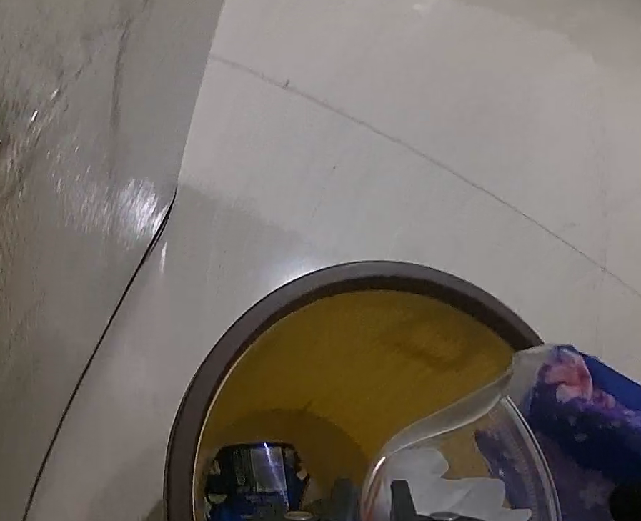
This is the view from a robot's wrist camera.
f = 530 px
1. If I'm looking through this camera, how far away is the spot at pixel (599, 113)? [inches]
~39.6 inches.
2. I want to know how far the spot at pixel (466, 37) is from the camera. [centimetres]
~93.1 centimetres.
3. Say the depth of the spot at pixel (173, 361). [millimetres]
~497 millimetres.
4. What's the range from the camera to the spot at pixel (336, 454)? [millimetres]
~479 millimetres.
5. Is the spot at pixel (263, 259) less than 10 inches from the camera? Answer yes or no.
No.
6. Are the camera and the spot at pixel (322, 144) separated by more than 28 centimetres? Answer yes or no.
Yes.
